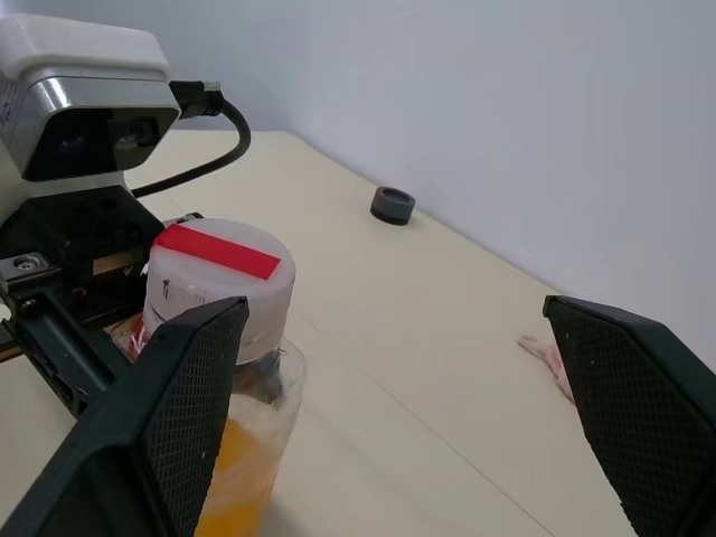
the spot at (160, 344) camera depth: 2.9 inches
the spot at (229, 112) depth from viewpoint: 6.8 inches
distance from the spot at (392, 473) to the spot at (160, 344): 9.8 inches
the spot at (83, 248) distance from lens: 5.1 inches
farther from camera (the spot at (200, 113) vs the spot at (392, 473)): the spot at (392, 473)
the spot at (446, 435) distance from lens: 12.8 inches
